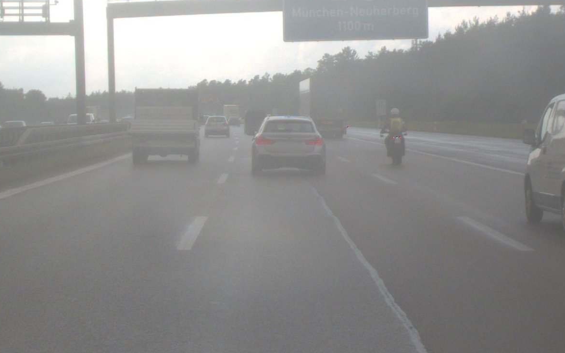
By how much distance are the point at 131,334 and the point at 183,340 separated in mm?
722

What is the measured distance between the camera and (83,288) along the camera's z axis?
14.2 metres

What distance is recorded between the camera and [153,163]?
48.9 m

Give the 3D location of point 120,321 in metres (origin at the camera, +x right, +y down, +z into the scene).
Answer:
(-1.16, 1.03, 11.81)

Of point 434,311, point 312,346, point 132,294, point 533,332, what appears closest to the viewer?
point 312,346

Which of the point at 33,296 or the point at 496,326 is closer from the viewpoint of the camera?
the point at 496,326

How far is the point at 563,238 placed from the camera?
18.7 meters

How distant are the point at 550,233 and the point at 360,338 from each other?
27.0 feet

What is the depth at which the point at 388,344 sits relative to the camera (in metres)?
10.6

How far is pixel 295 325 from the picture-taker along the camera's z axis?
11.7m

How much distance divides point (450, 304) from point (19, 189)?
20071mm

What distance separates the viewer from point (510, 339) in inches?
438

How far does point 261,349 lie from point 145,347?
73 centimetres

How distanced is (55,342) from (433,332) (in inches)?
101

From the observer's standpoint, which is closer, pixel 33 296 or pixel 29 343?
pixel 29 343

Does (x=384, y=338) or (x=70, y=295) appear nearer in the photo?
(x=384, y=338)

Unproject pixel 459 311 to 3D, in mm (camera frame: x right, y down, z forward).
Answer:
(1337, 1015, 12493)

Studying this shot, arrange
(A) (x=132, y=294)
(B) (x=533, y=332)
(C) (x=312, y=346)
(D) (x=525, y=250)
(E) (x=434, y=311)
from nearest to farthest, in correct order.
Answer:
(C) (x=312, y=346) → (B) (x=533, y=332) → (E) (x=434, y=311) → (A) (x=132, y=294) → (D) (x=525, y=250)

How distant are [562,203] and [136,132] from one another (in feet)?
101

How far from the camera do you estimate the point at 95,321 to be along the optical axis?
11.9 metres

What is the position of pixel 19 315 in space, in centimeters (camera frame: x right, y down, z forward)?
(-194, 102, 1218)

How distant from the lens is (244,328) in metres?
11.8

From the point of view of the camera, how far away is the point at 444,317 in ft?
40.8
